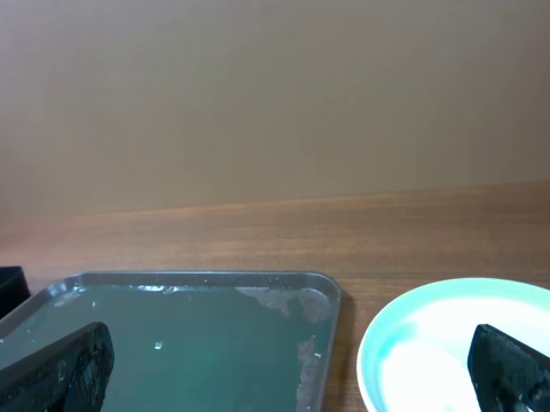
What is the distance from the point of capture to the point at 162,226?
661 mm

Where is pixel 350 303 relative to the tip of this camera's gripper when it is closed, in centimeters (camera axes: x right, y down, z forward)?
(7.4, 6.7, 28.6)

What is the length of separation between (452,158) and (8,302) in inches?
25.25

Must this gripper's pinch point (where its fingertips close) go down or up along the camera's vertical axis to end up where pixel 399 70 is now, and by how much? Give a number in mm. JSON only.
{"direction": "up", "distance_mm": 225}

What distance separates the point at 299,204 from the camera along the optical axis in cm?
63.1

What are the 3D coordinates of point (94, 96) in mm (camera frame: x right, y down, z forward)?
(-314, -191, 660)

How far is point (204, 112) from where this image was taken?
24.38 inches

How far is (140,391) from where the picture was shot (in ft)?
1.079

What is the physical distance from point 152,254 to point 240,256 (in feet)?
0.491

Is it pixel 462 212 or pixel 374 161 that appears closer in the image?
pixel 462 212

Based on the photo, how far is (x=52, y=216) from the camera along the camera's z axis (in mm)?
825

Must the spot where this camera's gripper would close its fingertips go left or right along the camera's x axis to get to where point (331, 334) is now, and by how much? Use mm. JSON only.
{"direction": "right", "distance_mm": 47}

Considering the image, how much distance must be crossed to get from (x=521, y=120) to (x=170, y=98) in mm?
536

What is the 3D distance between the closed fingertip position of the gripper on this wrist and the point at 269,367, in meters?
0.253

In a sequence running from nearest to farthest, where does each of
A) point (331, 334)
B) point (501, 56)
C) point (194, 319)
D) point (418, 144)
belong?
1. point (331, 334)
2. point (194, 319)
3. point (501, 56)
4. point (418, 144)

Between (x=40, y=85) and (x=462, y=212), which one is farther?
(x=40, y=85)

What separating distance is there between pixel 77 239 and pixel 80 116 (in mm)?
224

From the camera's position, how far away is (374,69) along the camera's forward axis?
0.520 m

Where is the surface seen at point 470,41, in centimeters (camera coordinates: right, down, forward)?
(25.7, -21.6, 47.3)

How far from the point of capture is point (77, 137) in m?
0.710

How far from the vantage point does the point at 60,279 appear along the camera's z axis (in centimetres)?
51.8

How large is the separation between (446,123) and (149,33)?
18.53 inches

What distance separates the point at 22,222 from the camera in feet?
2.748

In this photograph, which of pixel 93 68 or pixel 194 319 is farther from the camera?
pixel 93 68

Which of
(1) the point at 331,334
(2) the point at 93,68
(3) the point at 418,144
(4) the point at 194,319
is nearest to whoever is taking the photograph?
(1) the point at 331,334

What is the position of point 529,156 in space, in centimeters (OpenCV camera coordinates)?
(37.0, -7.2, 51.8)

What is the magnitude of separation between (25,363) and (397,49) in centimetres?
53.8
